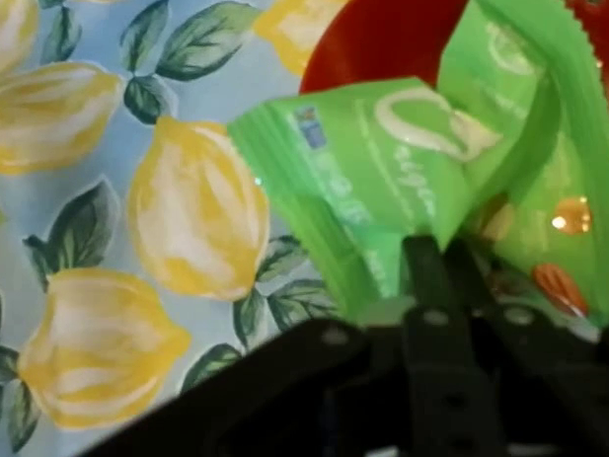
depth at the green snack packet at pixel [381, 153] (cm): 16.4
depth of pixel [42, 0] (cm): 39.8
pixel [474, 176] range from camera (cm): 15.8
